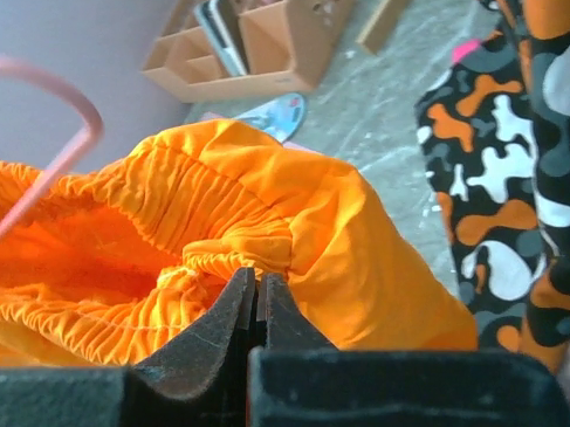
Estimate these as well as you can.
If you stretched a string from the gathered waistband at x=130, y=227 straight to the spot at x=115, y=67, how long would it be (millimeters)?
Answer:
663 millimeters.
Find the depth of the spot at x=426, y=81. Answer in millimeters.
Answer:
502 millimeters.
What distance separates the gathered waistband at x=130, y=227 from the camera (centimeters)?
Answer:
20.0 centimeters.
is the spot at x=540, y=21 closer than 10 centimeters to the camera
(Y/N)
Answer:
N.
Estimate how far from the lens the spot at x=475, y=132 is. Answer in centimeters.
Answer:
41.3 centimeters.
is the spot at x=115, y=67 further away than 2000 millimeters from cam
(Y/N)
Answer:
N.
